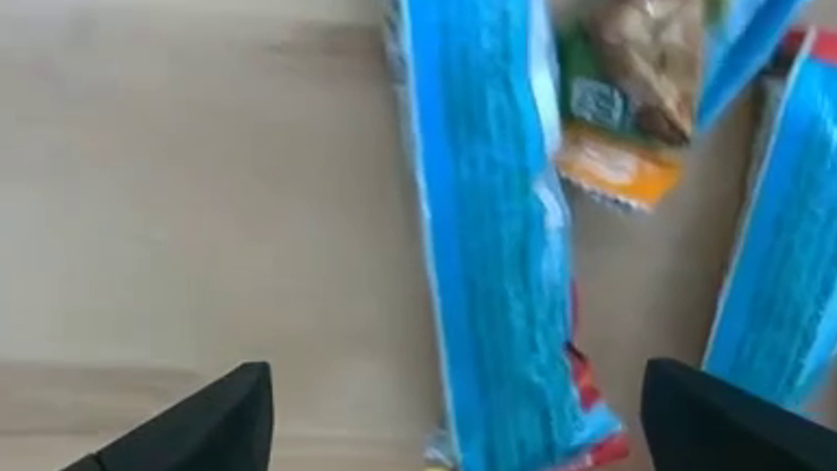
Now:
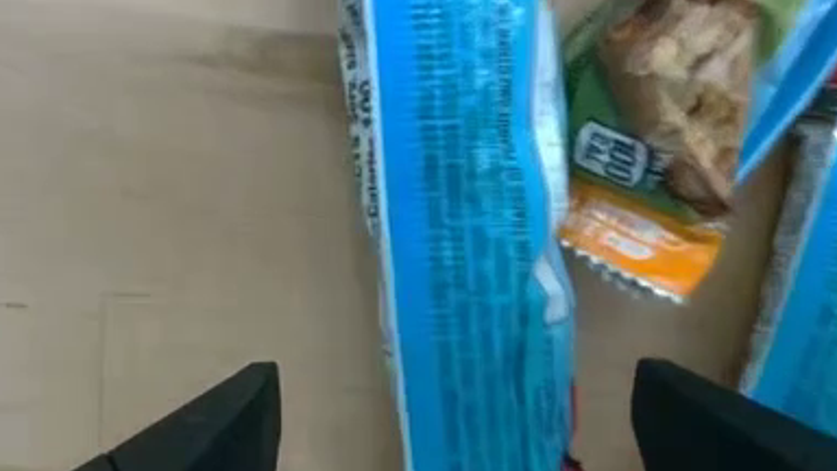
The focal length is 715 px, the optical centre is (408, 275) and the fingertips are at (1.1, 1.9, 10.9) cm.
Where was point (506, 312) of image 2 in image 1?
[512, 218]
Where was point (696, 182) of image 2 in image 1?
[663, 120]
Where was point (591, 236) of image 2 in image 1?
[583, 168]
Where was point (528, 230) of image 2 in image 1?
[528, 156]
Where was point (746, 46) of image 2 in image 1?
[697, 14]
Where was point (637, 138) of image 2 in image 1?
[615, 89]
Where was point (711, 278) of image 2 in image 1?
[679, 195]
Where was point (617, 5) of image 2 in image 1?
out of view
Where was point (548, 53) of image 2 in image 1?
[541, 25]
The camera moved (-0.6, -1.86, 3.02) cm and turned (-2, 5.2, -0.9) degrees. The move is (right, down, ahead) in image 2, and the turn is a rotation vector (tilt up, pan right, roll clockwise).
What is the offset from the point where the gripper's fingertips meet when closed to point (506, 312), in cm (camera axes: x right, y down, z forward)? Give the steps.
Match in image 1: (512, 218)
Lens distortion: small
Corrected for the turn = (512, 218) rotated by (2, -5.2, 0.9) degrees = (448, 195)
Parallax in y = 195 - 312 = -117 px
Pixels from centre = 195 - 275 = -80 px
Depth = (focal length · move down - pixels from centre · move ahead) / parallax = (715 · (-1.86) - (-80) · 3.02) / (-117) = (-1329.9 - (-241.6)) / (-117) = -1088.3 / (-117) = 9.3 cm
Right of the camera = (x - centre x) · depth / focal length = (506 - 408) · 9.3 / 715 = 1.3 cm
Down from the camera = (y - centre y) · depth / focal length = (312 - 275) · 9.3 / 715 = 0.5 cm
From the fingertips = (right, down, depth) - fingertips = (1.3, 0.5, 9.3) - (1.1, 1.9, 10.9) = (0.2, -1.4, -1.6) cm
Between the fingers? no
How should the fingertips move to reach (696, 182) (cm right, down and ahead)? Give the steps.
Match in image 1: (663, 120)
Lens distortion: small
Corrected for the turn = (663, 120) rotated by (2, -5.2, 0.9) degrees = (596, 102)
Parallax in x = 596 - 696 = -100 px
Pixels from centre = 596 - 408 = 188 px
Depth = (focal length · move right - pixels from centre · move ahead) / parallax = (715 · (-0.6) - 188 · 3.02) / (-100) = (-429 - 567.76) / (-100) = -996.76 / (-100) = 10.0 cm
Right of the camera = (x - centre x) · depth / focal length = (696 - 408) · 10.0 / 715 = 4.0 cm
Down from the camera = (y - centre y) · depth / focal length = (182 - 275) · 10.0 / 715 = -1.3 cm
From the fingertips = (right, down, depth) - fingertips = (4.0, -1.3, 10.0) - (1.1, 1.9, 10.9) = (2.9, -3.2, -0.9) cm
Between the fingers? no
